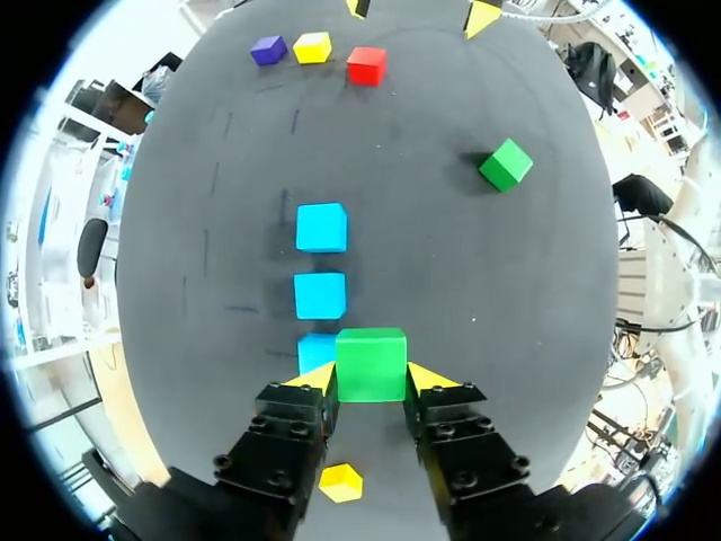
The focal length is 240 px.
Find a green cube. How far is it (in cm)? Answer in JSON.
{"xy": [372, 360], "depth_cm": 9.5}
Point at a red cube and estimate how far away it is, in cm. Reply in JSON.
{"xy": [368, 73], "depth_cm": 16.3}
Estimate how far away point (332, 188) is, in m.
0.181
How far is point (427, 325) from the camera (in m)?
0.178
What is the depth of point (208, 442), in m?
0.186
